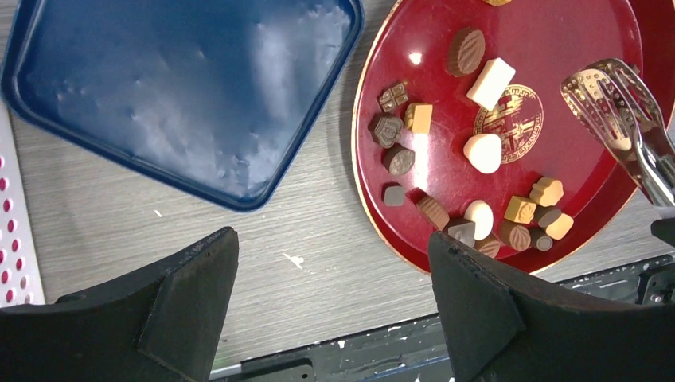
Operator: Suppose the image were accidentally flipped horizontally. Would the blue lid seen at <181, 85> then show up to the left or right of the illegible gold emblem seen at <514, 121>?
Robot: Right.
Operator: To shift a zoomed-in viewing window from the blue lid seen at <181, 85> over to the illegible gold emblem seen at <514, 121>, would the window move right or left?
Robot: Right.
